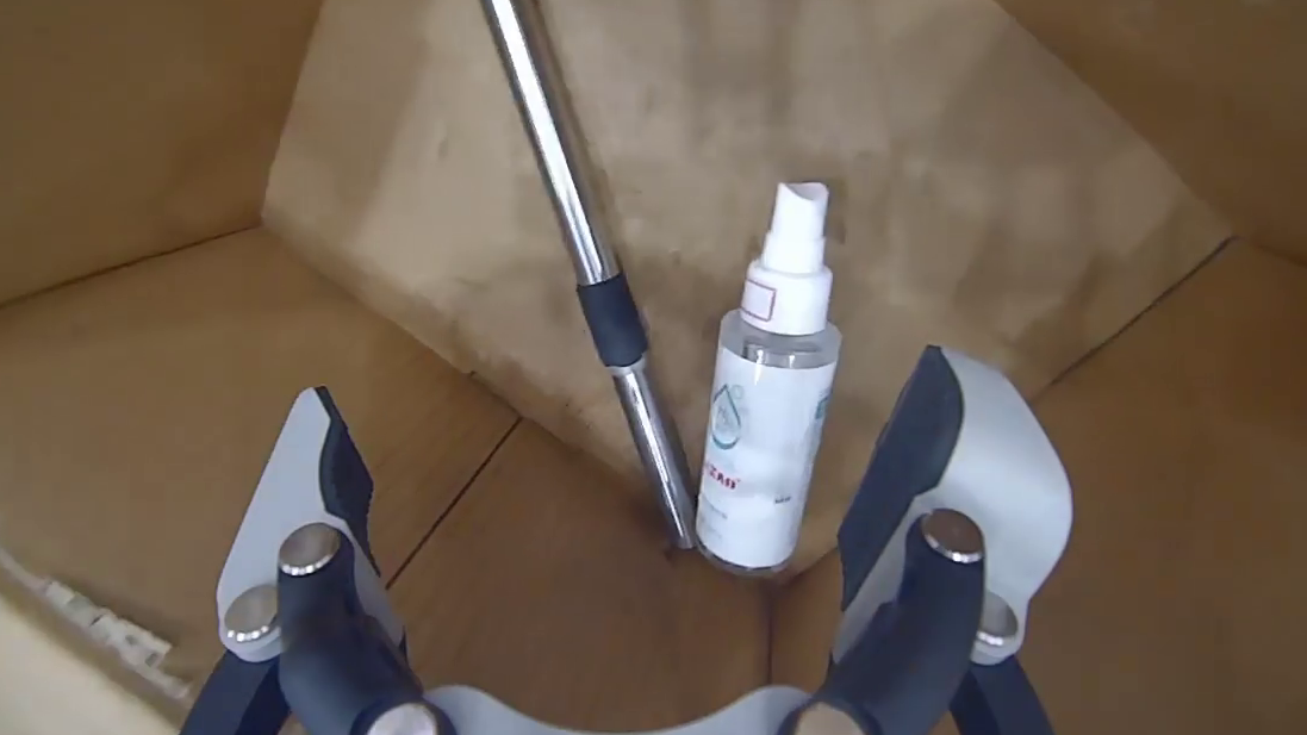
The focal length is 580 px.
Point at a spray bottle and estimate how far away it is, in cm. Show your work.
Location: (770, 430)
Endpoints: (713, 369), (832, 384)
Size in pixels = sqrt((832 - 713)^2 + (384 - 369)^2) = 120 px
Physical size ≈ 3.9 cm
Depth = focal length * physical size / size in pixels = 580 * 3.9 / 120 = 18.9 cm
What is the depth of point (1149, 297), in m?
0.183
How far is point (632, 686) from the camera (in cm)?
19.3
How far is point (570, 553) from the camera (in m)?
0.216
